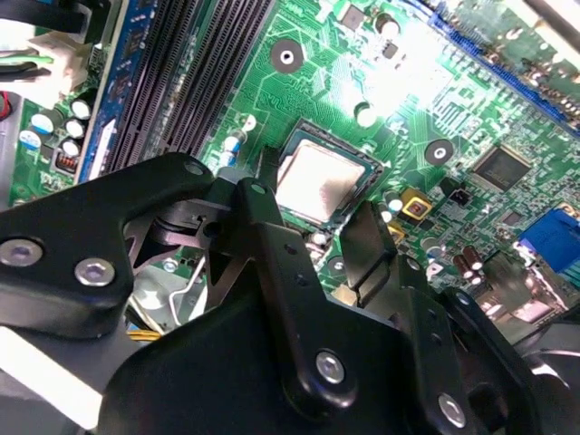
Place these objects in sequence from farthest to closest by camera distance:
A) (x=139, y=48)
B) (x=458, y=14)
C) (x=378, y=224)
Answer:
1. (x=378, y=224)
2. (x=139, y=48)
3. (x=458, y=14)

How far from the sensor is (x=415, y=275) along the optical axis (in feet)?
0.379

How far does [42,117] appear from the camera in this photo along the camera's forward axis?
133 millimetres

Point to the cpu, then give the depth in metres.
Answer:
[319, 179], 0.151 metres

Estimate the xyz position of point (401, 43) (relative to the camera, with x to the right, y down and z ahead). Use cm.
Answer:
(4.0, -6.1, 12.6)

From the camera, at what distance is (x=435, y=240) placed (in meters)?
0.178

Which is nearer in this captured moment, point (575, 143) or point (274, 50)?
point (274, 50)

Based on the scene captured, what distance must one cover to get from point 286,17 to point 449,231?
123mm

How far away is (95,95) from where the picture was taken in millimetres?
131

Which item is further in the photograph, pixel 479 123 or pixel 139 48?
pixel 479 123

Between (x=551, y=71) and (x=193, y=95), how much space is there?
4.29 inches

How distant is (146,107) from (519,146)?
15.2cm

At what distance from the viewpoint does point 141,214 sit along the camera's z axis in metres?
0.084

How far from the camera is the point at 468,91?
13.6 centimetres

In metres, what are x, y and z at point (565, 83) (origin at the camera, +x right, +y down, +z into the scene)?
(0.062, -0.029, 0.079)

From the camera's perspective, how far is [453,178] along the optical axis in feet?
0.520

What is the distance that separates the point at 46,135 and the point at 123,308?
11.0cm

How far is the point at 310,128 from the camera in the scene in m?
0.142
